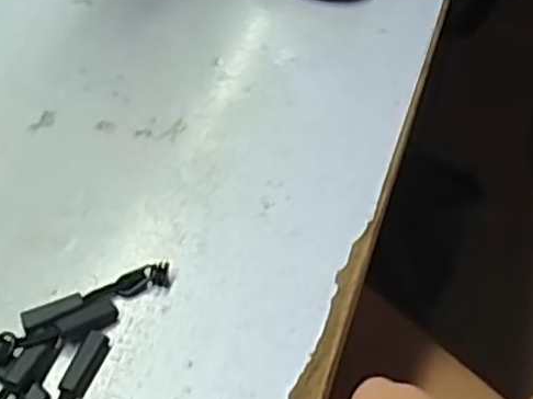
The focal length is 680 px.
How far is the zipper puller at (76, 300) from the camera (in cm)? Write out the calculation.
Edge pixels: (21, 321), (169, 271)
True size ~ 6.3 cm
Size in pixels = sqrt((169 - 21)**2 + (321 - 271)**2) = 156 px
Distance = focal length * true size / size in pixels = 680 * 6.3 / 156 = 27.5 cm
